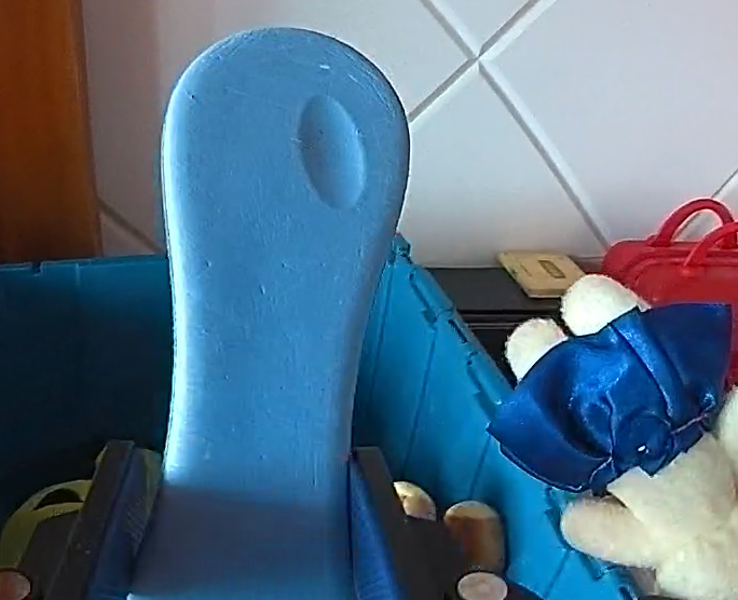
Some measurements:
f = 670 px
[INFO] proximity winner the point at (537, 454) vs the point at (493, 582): the point at (493, 582)
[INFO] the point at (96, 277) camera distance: 51.8 cm
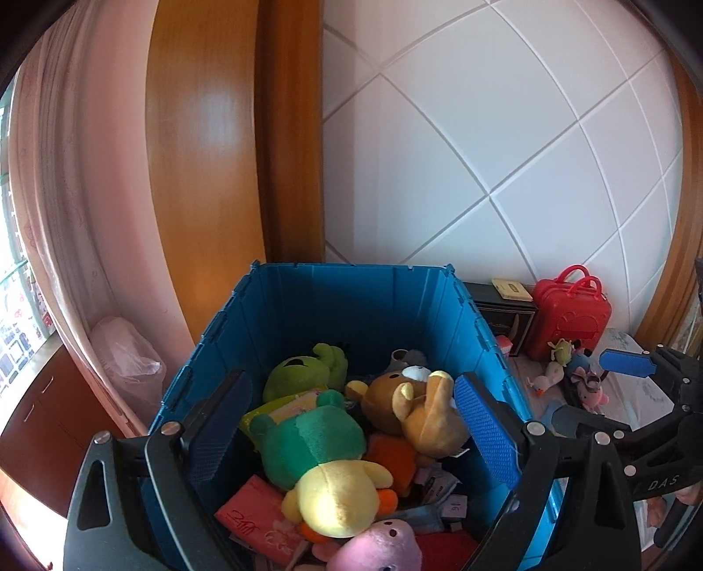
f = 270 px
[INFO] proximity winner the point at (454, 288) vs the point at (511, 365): the point at (454, 288)
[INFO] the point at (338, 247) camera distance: 71.2 cm
